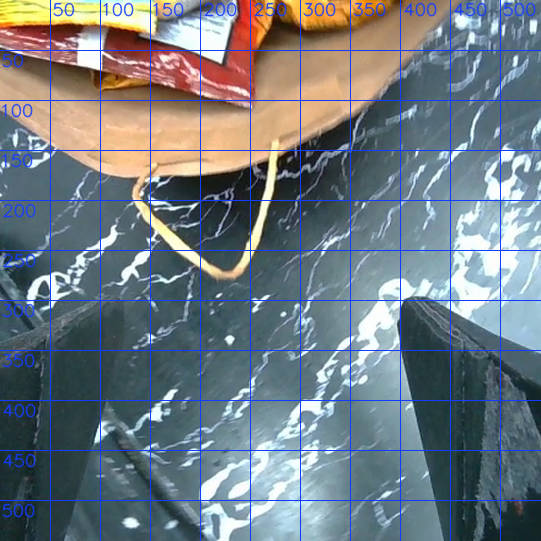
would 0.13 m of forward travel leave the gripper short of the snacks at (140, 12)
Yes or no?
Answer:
yes
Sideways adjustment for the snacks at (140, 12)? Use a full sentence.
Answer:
To line the gripper up with the snacks at (140, 12), it needs to move 0.07 m left.
